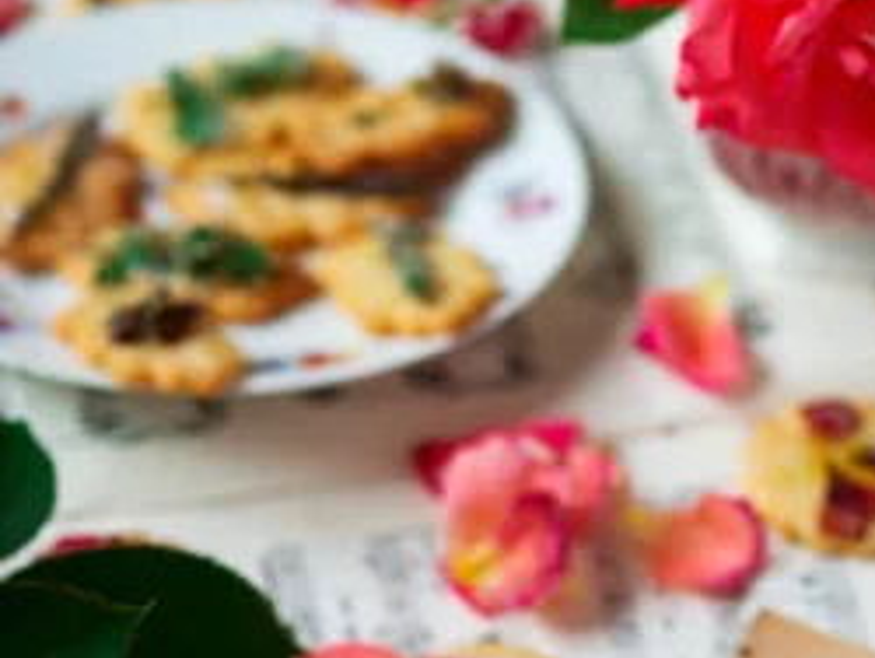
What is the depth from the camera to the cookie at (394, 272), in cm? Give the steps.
Opposite edges: (314, 280), (496, 280)
Physical size parallel to the image plane ~ 8.5 cm
Size in the image = 496 - 314 = 182 px
Focal length ~ 2640 px
Depth = focal length * physical size / size in the image = 2640 * 8.5 / 182 = 123.3 cm
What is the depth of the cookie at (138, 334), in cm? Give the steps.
Opposite edges: (56, 331), (240, 351)
Physical size parallel to the image plane ~ 8.4 cm
Size in the image = sqrt((240 - 56)**2 + (351 - 331)**2) = 185 px
Depth = focal length * physical size / size in the image = 2640 * 8.4 / 185 = 119.9 cm
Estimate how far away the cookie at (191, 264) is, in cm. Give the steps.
Opposite edges: (99, 244), (311, 297)
Physical size parallel to the image plane ~ 10.3 cm
Size in the image = sqrt((311 - 99)**2 + (297 - 244)**2) = 219 px
Depth = focal length * physical size / size in the image = 2640 * 10.3 / 219 = 124.2 cm
